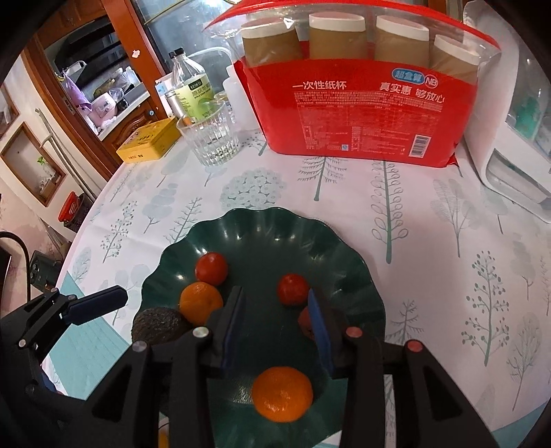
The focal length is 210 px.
- Please tell me the depth of the orange mandarin at (199, 303) as seen from the camera. Measure in cm.
- approx. 16.3cm
- Depth ordering question: the dark green scalloped plate at (343, 247) in front of the spot at (324, 115) relative to the camera?
- yes
- I'm trying to figure out how much farther back the spot at (177, 232) is than the spot at (307, 321). Any idea? Measure in cm.
- approx. 11.5cm
- What's the distance to the spot at (232, 156) from the camera position? Measure in cm.
- approx. 31.5cm
